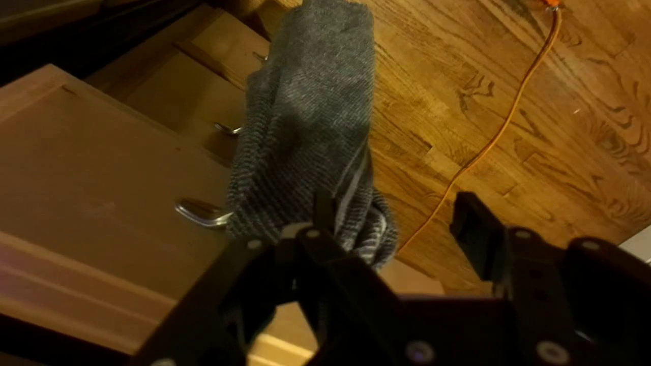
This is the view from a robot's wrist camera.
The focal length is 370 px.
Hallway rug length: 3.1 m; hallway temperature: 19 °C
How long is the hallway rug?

3.1 m

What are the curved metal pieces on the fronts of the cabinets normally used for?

Pulling drawers or doors open

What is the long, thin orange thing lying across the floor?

A cord

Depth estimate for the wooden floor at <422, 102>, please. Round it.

102 centimetres

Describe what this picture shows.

A grey striped cloth hangs by light wooden cabinets with metal handles, above a wooden floor, with black gripper parts in the foreground.

